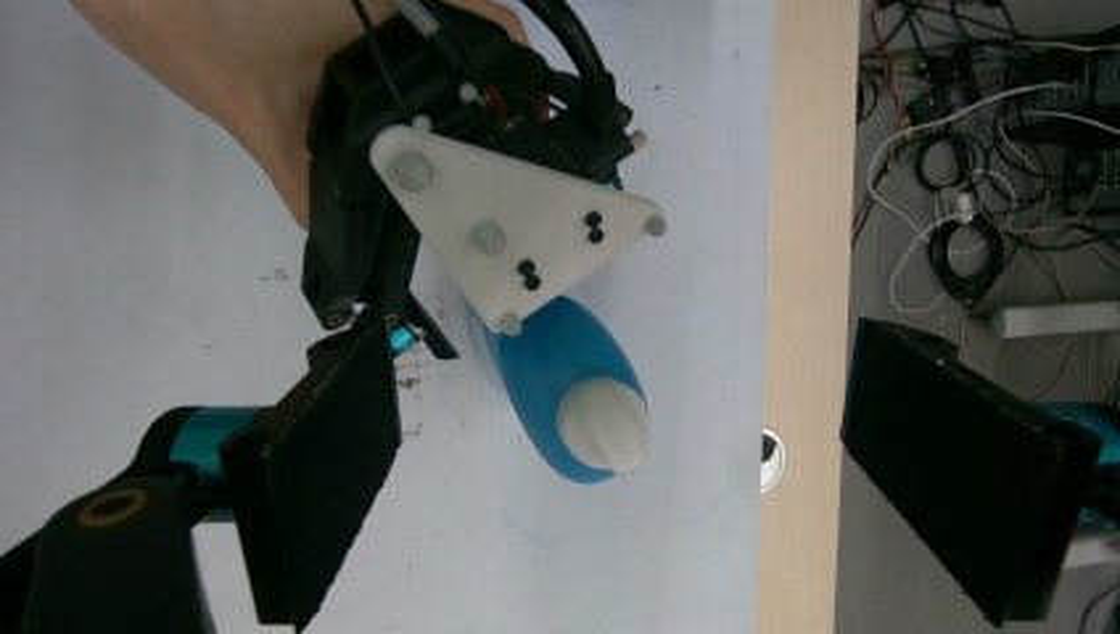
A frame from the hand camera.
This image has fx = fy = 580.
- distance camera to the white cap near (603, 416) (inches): 8.1
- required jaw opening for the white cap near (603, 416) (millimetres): 33
